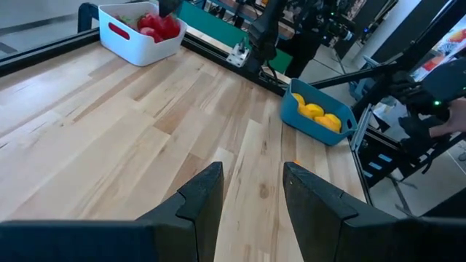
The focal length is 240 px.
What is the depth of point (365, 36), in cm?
402.9
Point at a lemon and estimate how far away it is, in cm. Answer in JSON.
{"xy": [316, 110], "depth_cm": 64.9}
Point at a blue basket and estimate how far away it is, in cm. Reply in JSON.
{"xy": [333, 108], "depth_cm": 70.9}
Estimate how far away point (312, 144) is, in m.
0.61
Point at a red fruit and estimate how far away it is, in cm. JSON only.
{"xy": [149, 30], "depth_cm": 58.1}
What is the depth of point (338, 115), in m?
0.71
